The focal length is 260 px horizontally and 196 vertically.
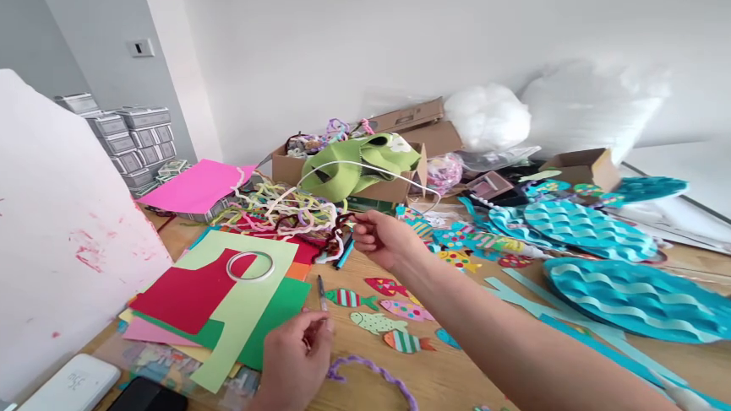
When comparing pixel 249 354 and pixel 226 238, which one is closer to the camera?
pixel 249 354

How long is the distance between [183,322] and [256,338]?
0.117m

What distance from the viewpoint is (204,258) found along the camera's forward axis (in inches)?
18.14

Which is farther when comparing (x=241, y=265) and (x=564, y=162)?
(x=564, y=162)

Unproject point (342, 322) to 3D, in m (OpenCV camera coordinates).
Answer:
(-0.036, 0.227, 0.414)

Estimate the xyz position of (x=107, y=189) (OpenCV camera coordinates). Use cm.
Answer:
(-33.4, -2.4, 26.5)

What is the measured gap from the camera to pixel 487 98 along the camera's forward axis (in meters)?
0.899

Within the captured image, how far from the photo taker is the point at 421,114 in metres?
0.930

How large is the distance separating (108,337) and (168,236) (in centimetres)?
27.5

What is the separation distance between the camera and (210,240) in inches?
19.95

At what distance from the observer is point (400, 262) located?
0.334m

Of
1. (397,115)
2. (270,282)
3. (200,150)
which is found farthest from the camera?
(200,150)

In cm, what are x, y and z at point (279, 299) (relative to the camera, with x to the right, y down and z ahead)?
(-13.2, 19.5, 40.9)

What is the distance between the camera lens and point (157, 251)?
0.384 m

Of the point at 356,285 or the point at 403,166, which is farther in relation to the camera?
the point at 403,166

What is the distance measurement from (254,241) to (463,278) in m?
0.369

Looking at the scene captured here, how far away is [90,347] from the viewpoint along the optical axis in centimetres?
29.0

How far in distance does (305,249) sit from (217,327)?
0.742 ft

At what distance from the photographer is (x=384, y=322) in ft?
1.411

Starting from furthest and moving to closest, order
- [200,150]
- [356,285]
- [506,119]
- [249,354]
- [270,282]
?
[200,150] > [506,119] > [356,285] > [270,282] > [249,354]

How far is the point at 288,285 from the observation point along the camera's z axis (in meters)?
0.435

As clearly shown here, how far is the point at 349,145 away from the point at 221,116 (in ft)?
3.468

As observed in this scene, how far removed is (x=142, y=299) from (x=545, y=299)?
2.125 feet
